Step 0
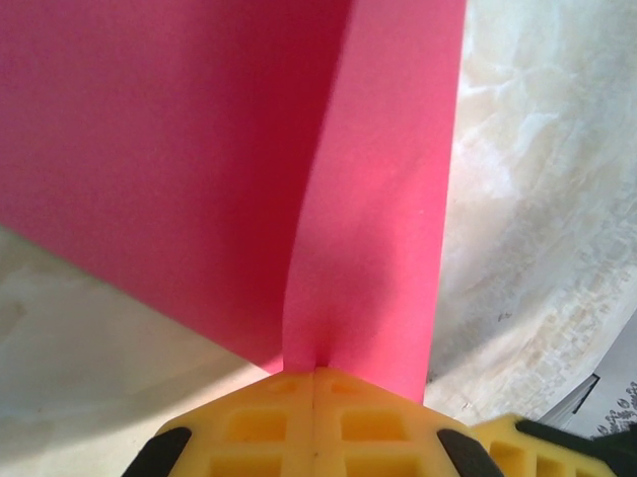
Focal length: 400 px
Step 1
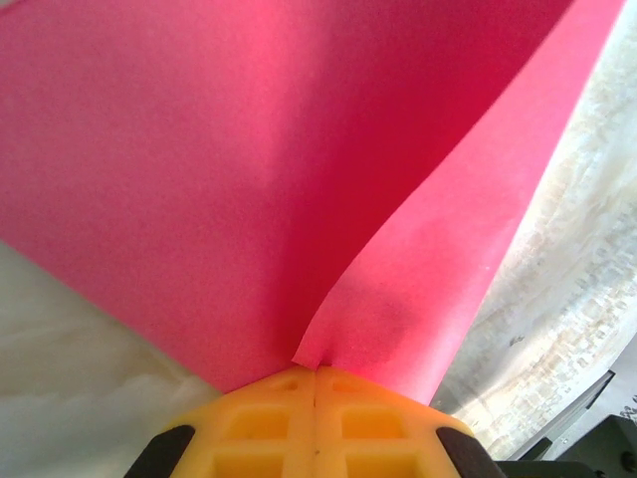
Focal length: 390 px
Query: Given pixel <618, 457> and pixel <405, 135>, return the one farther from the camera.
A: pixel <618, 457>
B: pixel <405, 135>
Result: A: pixel <618, 457>
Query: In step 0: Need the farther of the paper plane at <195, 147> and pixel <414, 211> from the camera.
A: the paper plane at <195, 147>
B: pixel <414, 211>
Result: B: pixel <414, 211>
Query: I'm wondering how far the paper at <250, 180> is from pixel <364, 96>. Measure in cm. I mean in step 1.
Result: 2.3 centimetres
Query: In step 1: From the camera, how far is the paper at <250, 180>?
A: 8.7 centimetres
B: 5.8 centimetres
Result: B: 5.8 centimetres
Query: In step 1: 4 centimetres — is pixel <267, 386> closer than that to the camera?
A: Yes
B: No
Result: B: No
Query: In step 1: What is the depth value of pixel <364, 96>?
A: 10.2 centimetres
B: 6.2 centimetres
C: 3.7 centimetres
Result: B: 6.2 centimetres
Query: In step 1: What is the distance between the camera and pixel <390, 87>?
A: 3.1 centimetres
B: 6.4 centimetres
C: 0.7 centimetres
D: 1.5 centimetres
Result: B: 6.4 centimetres
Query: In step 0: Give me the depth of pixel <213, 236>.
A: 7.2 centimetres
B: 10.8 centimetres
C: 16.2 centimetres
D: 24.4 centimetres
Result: A: 7.2 centimetres
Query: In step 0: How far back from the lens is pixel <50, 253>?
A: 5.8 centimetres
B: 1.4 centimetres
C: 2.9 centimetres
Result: A: 5.8 centimetres
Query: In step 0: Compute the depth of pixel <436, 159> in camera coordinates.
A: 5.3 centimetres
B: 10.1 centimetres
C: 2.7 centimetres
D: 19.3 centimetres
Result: B: 10.1 centimetres
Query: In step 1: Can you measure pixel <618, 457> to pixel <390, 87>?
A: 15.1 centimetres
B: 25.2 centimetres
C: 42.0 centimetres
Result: A: 15.1 centimetres
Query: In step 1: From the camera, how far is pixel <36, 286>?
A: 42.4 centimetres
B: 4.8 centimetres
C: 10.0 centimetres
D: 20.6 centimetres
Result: B: 4.8 centimetres
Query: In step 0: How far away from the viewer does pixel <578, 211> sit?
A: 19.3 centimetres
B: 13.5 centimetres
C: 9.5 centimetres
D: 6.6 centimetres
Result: A: 19.3 centimetres
